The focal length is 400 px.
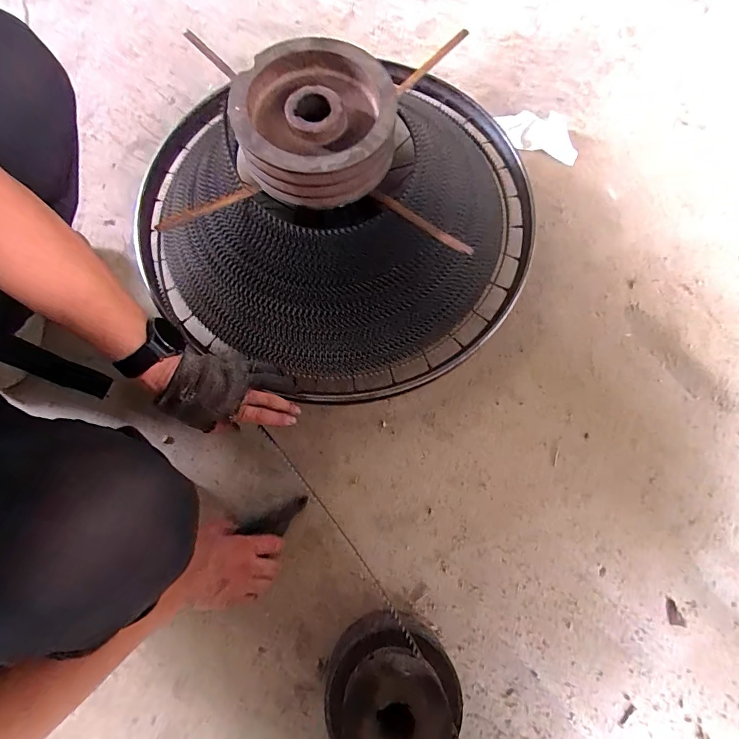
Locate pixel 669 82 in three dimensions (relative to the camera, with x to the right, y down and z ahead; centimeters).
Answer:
(63.6, -61.0, 84.6)

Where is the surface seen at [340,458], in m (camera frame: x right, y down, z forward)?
(-0.044, 0.135, 0.601)

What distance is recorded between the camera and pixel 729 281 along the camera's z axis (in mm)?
691

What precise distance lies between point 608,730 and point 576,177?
87.3cm

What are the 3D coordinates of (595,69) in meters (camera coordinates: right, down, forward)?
(0.459, -0.610, 0.810)

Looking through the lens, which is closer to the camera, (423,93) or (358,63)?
(358,63)

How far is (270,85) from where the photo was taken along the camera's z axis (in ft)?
1.612

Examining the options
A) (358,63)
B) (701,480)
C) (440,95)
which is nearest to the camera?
(358,63)

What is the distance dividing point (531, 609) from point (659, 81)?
104.9cm

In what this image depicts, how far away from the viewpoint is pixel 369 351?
1.854ft

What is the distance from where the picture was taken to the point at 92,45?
2.638ft

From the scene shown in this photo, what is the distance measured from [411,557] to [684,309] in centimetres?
61.1

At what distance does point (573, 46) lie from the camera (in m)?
0.873

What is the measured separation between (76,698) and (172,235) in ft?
1.830

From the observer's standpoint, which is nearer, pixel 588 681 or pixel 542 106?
pixel 588 681

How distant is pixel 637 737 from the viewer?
0.515 metres

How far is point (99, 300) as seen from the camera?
0.379 meters

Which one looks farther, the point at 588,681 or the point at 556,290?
the point at 556,290

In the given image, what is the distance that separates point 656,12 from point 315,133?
3.177 feet

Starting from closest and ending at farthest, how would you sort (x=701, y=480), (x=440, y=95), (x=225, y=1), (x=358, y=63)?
1. (x=358, y=63)
2. (x=701, y=480)
3. (x=440, y=95)
4. (x=225, y=1)

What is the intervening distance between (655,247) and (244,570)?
846 mm

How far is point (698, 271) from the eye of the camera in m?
0.696

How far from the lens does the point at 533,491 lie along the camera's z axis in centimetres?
59.9
